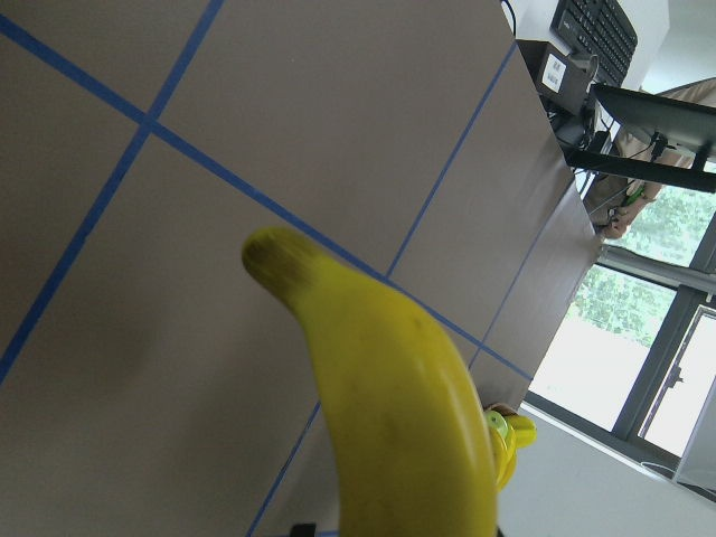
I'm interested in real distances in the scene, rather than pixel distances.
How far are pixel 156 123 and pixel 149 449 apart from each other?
12.68 inches

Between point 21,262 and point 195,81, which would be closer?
point 21,262

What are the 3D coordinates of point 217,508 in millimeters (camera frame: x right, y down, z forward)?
(-171, 289, 631)

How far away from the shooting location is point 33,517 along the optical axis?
0.458m

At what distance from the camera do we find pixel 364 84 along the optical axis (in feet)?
1.857

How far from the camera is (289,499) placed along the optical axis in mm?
734

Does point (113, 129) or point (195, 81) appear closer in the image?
point (113, 129)

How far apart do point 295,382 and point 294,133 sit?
1.015 feet

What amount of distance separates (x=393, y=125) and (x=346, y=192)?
102 mm

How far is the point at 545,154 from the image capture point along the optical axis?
3.105ft

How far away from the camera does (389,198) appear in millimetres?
665

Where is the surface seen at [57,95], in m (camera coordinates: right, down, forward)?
(-0.210, -0.122, 0.361)

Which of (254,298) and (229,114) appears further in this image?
(254,298)

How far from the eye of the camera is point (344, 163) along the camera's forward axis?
0.586 metres

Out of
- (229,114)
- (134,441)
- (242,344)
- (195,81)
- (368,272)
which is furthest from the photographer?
(368,272)

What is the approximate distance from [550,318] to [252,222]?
3.177 feet

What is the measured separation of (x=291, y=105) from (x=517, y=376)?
961 mm

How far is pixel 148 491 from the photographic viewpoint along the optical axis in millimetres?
544

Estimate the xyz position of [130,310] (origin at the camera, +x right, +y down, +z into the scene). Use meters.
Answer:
(-0.201, 0.035, 0.458)

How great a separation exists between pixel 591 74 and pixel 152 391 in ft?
3.372

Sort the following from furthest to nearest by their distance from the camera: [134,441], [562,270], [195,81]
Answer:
[562,270]
[134,441]
[195,81]

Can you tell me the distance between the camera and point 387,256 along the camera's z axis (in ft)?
2.318

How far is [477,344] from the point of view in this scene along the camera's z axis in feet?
3.328
